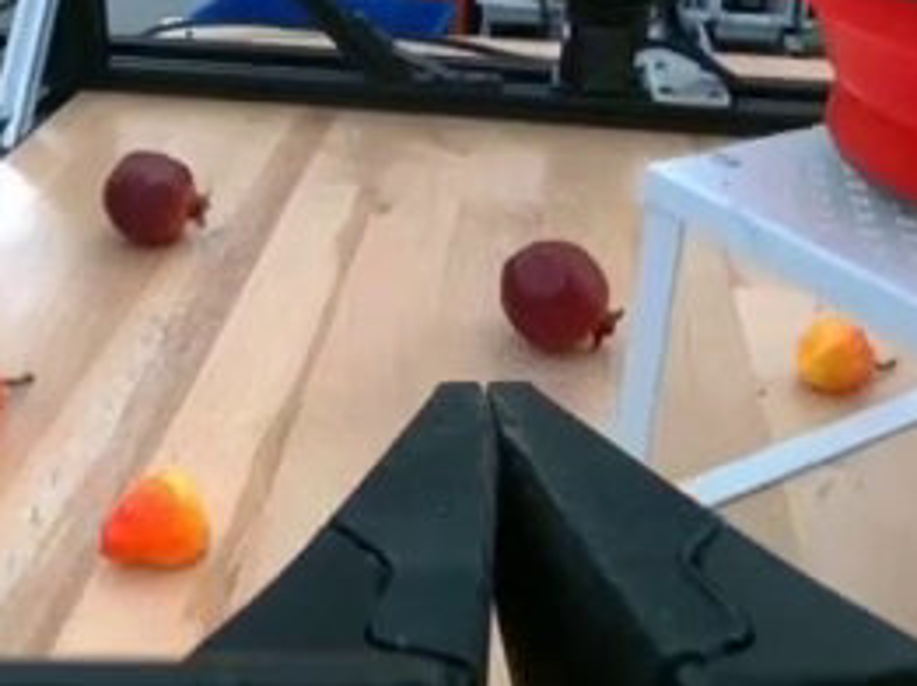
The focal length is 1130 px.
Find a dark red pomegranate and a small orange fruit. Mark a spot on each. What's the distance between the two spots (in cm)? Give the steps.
Dark red pomegranate: at (561, 313), depth ≈ 48.5 cm
Small orange fruit: at (159, 523), depth ≈ 36.9 cm
Gap across the image ≈ 16.3 cm
Depth gap = 48.5 - 36.9 = 11.6 cm
Straight-line distance = sqrt(gap across the image^2 + depth gap^2) = sqrt(16.3^2 + 11.6^2) = 20.0 cm
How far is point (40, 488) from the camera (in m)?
0.410
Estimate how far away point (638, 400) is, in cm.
37.0
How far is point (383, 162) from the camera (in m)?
0.693
